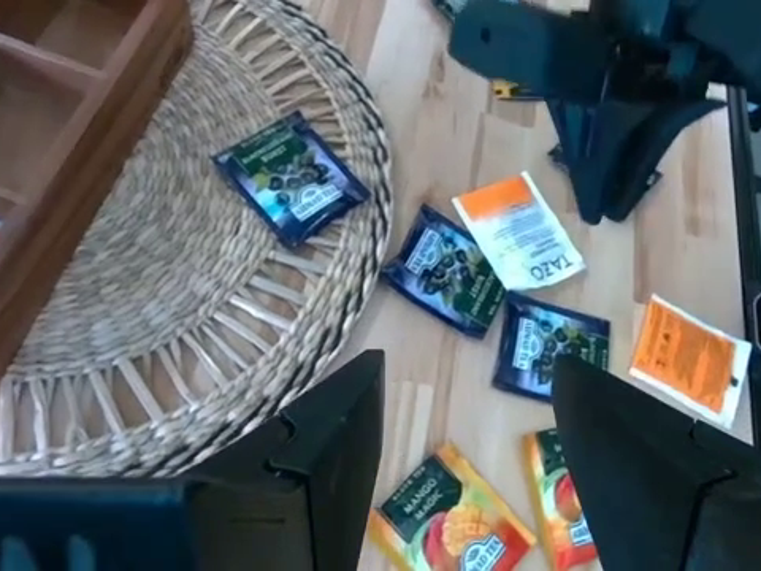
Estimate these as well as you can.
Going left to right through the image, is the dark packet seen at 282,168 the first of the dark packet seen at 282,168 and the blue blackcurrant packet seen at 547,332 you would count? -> yes
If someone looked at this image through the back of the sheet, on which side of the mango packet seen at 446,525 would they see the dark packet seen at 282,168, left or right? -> right
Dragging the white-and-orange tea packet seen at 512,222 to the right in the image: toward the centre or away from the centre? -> away from the centre
